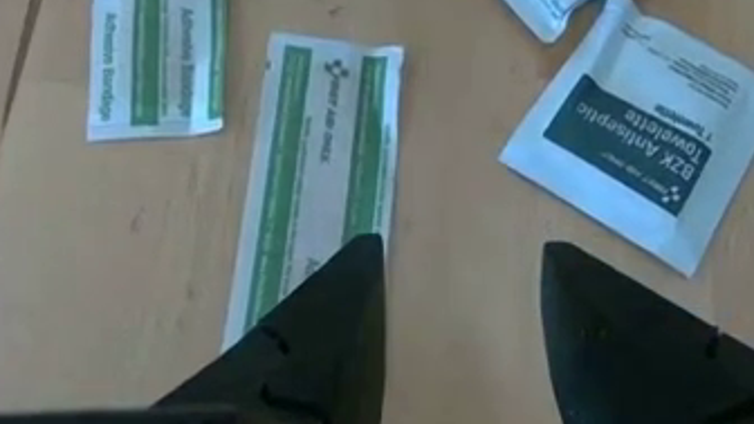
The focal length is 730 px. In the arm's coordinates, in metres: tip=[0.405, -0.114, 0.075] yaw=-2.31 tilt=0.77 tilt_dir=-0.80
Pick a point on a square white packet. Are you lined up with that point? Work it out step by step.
Square white packet: pixel (640, 131)
Spot straight below the gripper: (435, 334)
Error right in the image ≈ 0.051 m
Error up in the image ≈ 0.048 m
Image right, in the arm's axes = (cos(yaw), sin(yaw)) = (cos(-2.31), sin(-2.31)) = (-0.674, -0.739)
Image up, in the arm's axes = (-sin(yaw), cos(yaw)) = (0.739, -0.674)
Move = error right × image right + error up × image up = 0.051 × (-0.674, -0.739) + 0.048 × (0.739, -0.674) = (0.001, -0.070) m
New position = tip + move = (0.405, -0.114) + (0.001, -0.070) = (0.406, -0.184) m
Distance to move = √(0.001² + (-0.070)²) = 0.070 m
Lined up (within 0.02 m)? 0.070 ≥ 0.02, so no
